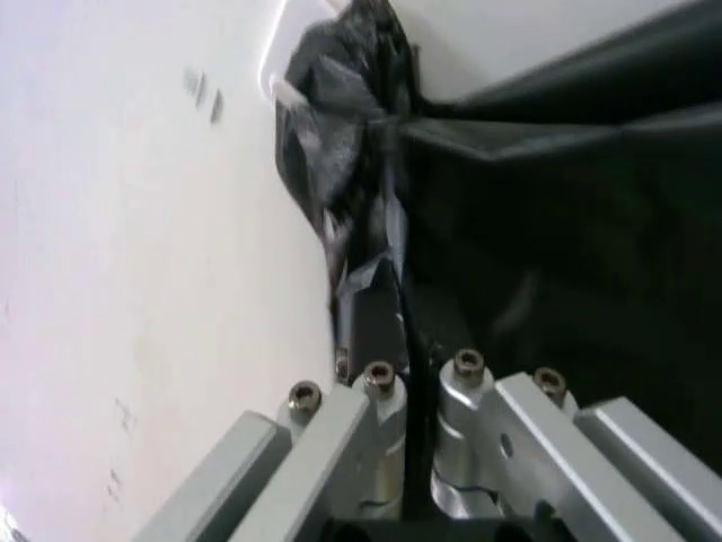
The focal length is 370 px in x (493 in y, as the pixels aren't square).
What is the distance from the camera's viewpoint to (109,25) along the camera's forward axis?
227 mm

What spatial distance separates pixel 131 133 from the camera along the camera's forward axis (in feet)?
0.814

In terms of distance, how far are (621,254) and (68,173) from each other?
36.2 centimetres

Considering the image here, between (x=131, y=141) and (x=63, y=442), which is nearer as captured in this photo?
(x=131, y=141)

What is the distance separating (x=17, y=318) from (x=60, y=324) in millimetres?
72

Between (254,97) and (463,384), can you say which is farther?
(254,97)

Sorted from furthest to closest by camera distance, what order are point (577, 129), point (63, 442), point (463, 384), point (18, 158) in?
point (63, 442) → point (18, 158) → point (577, 129) → point (463, 384)

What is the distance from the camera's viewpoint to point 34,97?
273 millimetres

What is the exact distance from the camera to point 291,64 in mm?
145

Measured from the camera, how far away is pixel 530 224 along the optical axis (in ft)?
0.451

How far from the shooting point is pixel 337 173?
134 millimetres

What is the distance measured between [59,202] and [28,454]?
1.176ft

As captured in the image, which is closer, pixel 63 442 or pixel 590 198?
pixel 590 198

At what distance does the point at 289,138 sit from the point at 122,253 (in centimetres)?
21.7

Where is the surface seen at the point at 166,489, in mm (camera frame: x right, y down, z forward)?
(-201, 171, 386)

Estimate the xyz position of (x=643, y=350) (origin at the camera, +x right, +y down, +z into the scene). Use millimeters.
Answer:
(114, 23, 143)

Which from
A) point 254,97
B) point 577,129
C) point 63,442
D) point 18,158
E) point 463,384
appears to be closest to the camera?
point 463,384

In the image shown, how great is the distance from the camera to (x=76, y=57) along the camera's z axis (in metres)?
0.245

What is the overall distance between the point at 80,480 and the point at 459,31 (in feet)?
1.871

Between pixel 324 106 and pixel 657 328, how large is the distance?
14.3 centimetres

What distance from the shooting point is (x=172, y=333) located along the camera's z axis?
300 millimetres

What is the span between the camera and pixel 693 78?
109 millimetres

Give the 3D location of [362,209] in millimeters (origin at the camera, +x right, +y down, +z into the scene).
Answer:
(2, -18, 136)
